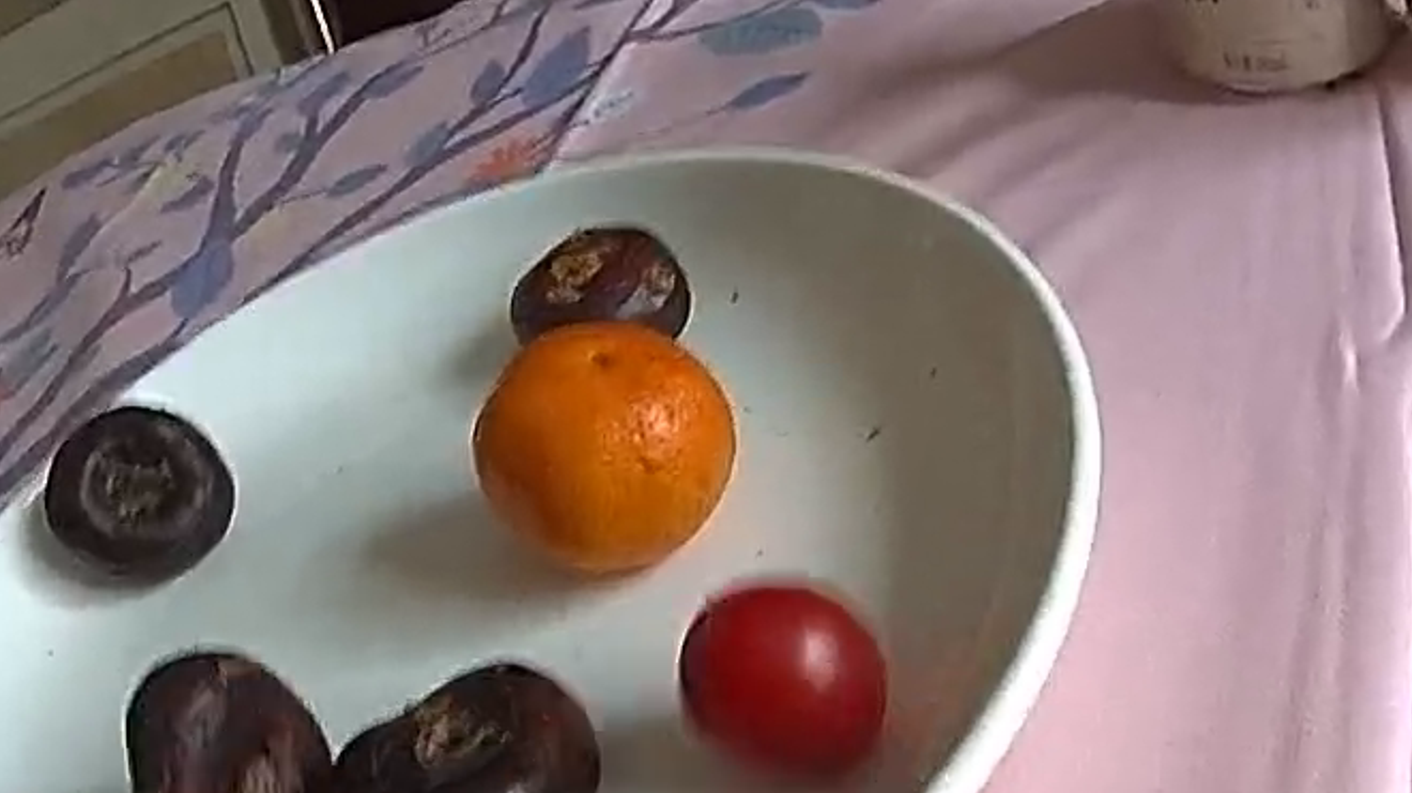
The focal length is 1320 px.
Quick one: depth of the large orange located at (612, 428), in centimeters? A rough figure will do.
approximately 23 cm
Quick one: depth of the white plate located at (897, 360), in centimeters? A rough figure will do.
approximately 25 cm
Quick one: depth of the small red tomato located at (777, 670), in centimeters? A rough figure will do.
approximately 18 cm
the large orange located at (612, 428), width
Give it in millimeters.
approximately 44 mm
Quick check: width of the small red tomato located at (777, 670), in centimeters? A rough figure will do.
approximately 3 cm
